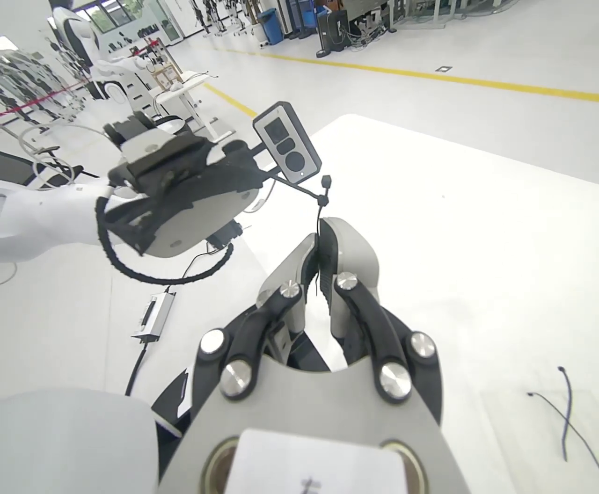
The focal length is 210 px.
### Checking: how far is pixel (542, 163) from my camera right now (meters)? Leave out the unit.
1.24

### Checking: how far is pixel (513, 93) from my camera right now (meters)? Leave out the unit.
1.67

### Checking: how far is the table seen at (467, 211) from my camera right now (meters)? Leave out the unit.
0.44

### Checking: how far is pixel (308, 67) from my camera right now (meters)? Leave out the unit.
3.27

